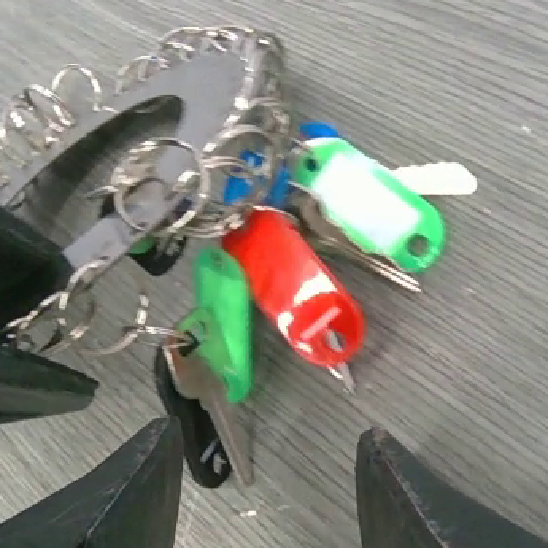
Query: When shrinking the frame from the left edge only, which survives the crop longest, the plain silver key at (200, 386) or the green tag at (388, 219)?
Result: the green tag
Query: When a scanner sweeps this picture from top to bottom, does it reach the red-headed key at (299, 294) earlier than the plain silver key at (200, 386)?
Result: yes
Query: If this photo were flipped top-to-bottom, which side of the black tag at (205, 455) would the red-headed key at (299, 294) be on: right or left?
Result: right
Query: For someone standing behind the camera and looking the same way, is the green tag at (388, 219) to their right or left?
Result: right
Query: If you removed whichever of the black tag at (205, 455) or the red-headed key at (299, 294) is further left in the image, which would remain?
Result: the red-headed key
